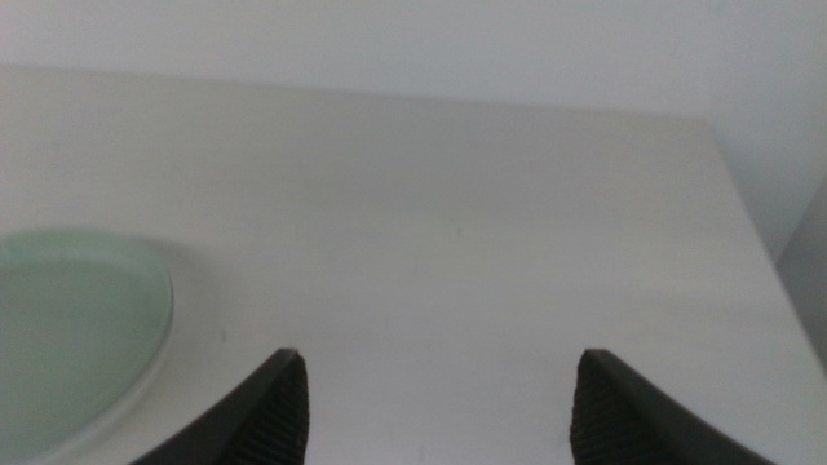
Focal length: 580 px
Q: How far forward until the jaws are level with the pale mint green bowl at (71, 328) in cm? Format: JSON
A: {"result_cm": 22.1}
Q: The pale mint green bowl - right of the hand or not? Format: JSON
A: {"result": false}
